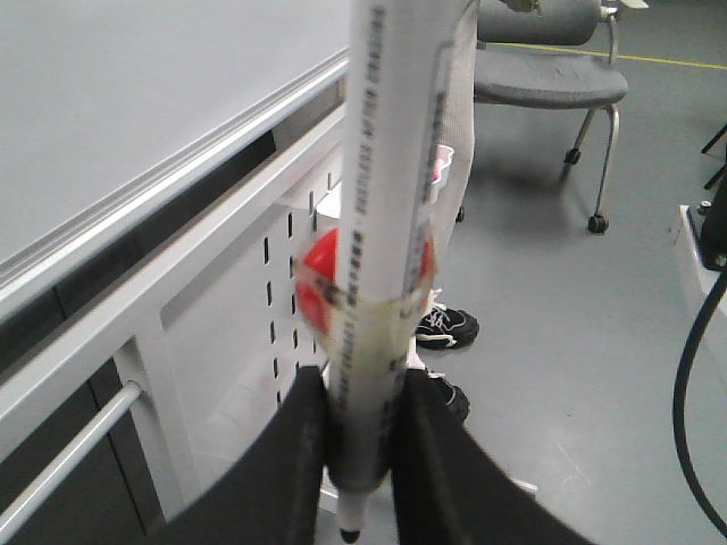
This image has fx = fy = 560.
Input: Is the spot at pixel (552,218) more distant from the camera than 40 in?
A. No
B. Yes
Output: B. Yes
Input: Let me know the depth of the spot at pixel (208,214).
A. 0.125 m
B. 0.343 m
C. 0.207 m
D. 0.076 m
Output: B. 0.343 m
